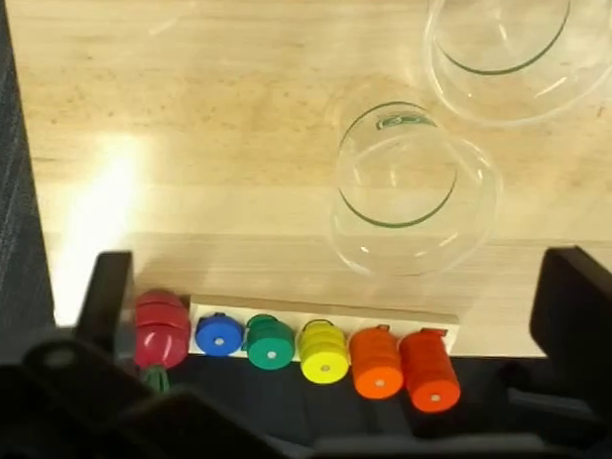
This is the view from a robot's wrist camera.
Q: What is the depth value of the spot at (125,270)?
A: 14.1 cm
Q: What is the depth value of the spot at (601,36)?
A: 47.1 cm
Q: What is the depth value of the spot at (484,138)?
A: 50.6 cm
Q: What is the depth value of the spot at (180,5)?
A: 43.4 cm
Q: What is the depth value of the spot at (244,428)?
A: 8.9 cm
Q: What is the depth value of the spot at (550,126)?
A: 50.5 cm
